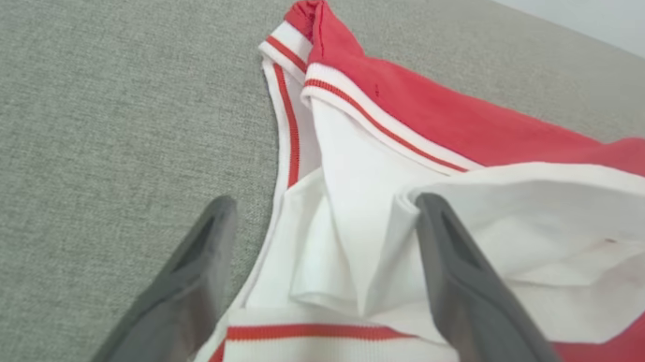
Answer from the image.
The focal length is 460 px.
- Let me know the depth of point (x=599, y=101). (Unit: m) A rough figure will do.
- about 0.31 m
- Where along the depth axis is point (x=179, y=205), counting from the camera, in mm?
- about 154 mm
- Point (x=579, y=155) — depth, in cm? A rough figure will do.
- about 23 cm
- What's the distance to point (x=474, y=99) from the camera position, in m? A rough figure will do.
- about 0.23 m
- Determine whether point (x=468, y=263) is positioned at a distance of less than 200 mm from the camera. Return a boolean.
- true
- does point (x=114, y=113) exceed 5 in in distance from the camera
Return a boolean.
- true
